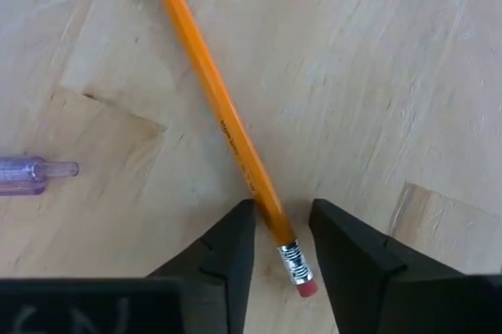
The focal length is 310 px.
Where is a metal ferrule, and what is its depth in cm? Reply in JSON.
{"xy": [295, 262], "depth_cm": 10.4}
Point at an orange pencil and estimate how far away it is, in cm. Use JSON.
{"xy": [188, 32], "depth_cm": 10.6}
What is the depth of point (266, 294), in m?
0.109
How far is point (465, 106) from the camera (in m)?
0.112
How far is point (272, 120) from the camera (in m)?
0.111
